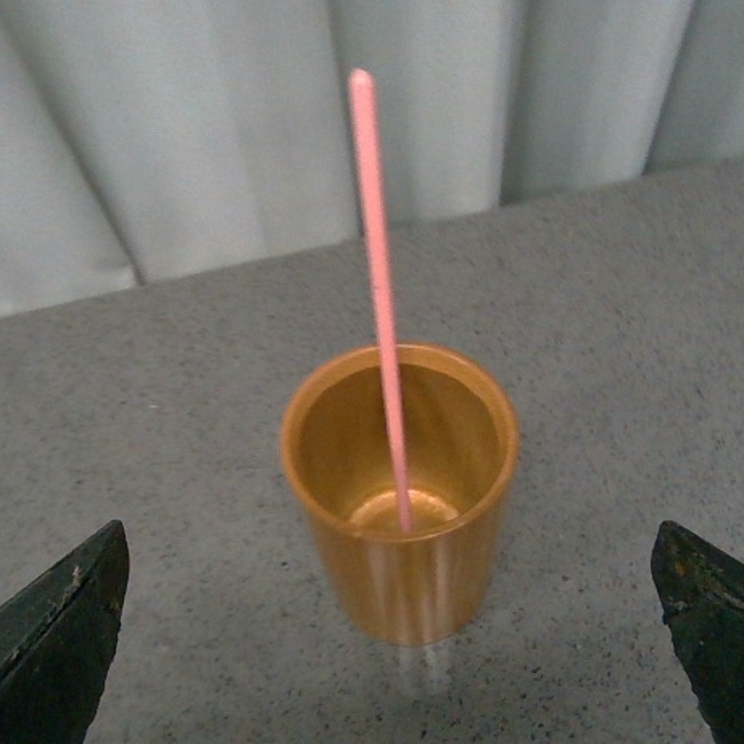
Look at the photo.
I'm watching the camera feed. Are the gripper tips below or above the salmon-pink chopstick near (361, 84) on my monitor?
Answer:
below
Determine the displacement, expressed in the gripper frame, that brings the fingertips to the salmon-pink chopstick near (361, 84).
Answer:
right by 0.3 centimetres, up by 5.4 centimetres, forward by 14.5 centimetres
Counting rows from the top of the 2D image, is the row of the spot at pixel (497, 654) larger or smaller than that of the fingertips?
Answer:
larger
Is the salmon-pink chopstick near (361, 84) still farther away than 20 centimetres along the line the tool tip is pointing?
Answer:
no
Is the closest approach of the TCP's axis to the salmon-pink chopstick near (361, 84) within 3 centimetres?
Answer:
no
